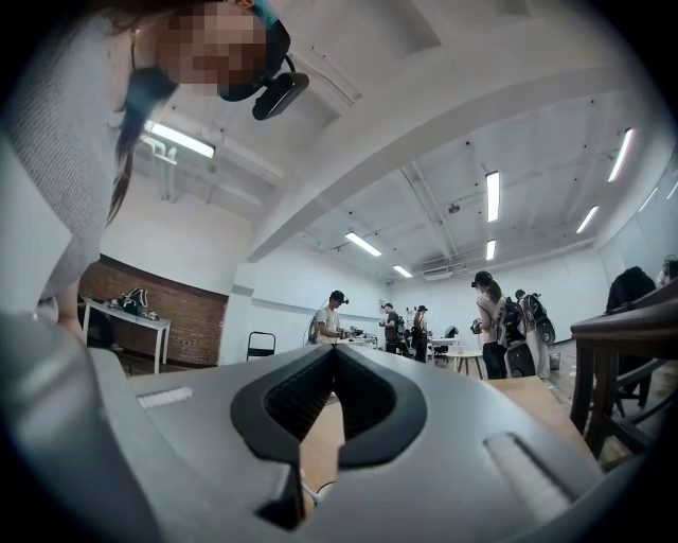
distance the point at 470,292 and the point at 426,249
(in meters)
1.73 m.

How far is the point at 301,203 from where the picture was taken (meters)?
1.42 m.

What is the direct line distance between the point at 277,336 and the point at 275,326 (meters)?
0.22 m.

Compute the depth of the point at 275,326 in camera coordinates. (in meters)
3.04 m.

Farther one, the point at 476,244 or the point at 440,162?
The point at 476,244.

Compared with the point at 426,249, is the point at 277,336 closer to the camera?
Yes.

Distance of the point at 470,292 from the lens (meters)?
3.64 m.

